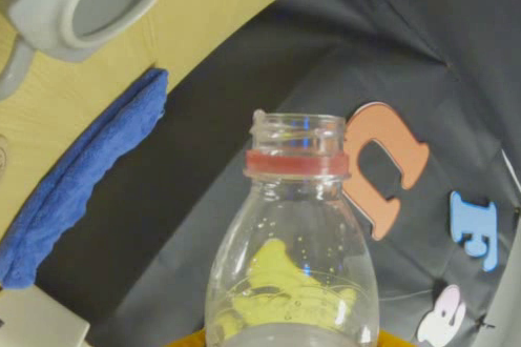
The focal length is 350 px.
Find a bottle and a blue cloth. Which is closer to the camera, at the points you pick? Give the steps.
Bottle: pixel (290, 302), depth ≈ 9.8 cm
Blue cloth: pixel (57, 204), depth ≈ 35.3 cm
Compare the depths: 9.8 < 35.3
Closer: bottle
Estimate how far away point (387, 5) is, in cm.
66.9
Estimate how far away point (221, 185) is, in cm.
66.2
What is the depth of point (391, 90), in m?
0.734
